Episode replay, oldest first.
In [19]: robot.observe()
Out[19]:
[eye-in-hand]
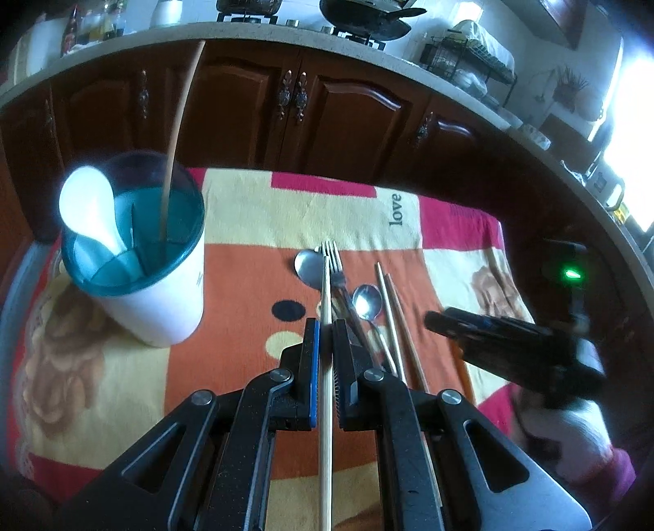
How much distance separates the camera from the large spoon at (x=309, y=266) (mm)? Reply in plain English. The depth is 306 mm.
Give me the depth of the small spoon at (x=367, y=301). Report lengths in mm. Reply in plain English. It's 290 mm away.
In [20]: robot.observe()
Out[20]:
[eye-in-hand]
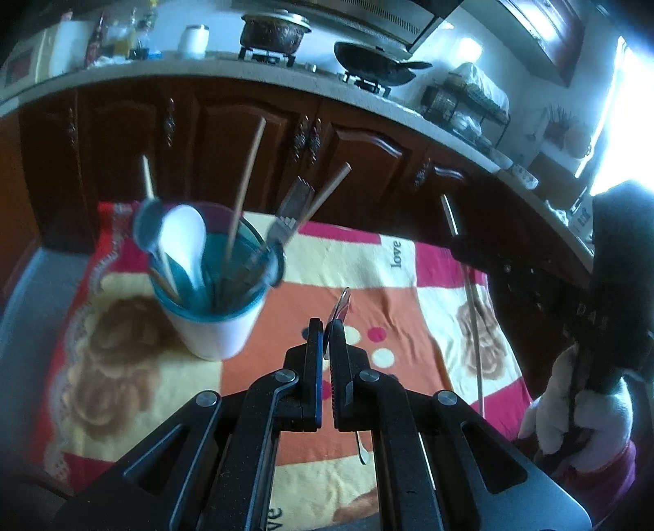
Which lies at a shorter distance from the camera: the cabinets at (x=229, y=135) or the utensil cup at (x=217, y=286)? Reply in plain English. Closer: the utensil cup
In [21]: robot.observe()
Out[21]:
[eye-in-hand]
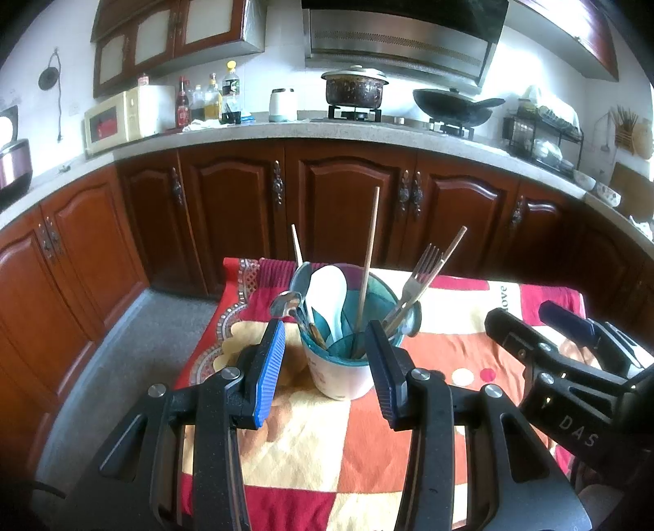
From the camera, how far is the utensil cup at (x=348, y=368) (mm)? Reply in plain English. It's roughly 231 mm from the lens.
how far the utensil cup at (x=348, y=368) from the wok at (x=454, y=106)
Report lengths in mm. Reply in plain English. They're about 918 mm apart.
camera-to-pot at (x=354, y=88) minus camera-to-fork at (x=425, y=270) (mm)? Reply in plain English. About 455 mm further away.
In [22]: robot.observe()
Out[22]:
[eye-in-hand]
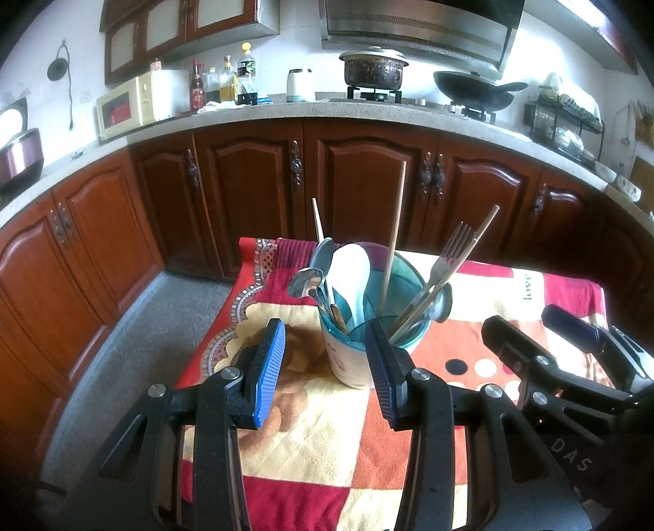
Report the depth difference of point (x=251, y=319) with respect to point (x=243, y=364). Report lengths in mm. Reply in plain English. 292 mm.
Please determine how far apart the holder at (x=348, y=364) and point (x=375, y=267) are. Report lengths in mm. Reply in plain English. About 115 mm.
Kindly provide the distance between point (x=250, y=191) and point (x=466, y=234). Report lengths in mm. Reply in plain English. It's about 767 mm.
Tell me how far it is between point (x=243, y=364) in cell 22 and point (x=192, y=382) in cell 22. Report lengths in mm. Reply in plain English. Roughly 277 mm.
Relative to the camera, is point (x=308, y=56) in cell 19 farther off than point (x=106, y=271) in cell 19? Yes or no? yes
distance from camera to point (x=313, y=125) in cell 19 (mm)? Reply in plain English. It's 632 mm away.
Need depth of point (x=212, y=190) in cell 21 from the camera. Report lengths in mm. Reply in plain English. It's roughly 797 mm from the lens.
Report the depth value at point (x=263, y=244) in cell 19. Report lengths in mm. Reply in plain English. The depth is 313 mm.
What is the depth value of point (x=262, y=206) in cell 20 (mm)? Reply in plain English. Roughly 816 mm.
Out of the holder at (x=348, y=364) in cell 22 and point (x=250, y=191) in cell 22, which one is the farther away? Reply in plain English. Point (x=250, y=191) in cell 22.
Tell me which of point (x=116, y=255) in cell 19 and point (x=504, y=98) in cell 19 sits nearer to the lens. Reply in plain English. The nearer one is point (x=116, y=255) in cell 19.
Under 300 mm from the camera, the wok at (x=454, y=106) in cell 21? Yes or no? no
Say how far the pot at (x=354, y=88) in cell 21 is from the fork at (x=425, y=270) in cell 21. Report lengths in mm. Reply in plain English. I get 765 mm.
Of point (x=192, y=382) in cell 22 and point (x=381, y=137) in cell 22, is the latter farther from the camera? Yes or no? yes
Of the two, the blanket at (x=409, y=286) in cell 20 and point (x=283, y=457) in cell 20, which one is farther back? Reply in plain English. The blanket at (x=409, y=286) in cell 20, I'd say.
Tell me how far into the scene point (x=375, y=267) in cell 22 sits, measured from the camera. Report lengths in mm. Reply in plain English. 291 mm from the camera.
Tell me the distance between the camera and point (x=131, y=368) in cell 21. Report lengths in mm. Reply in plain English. 775 mm, roughly.
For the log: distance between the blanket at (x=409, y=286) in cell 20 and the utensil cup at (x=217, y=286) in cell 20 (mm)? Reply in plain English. 357 mm
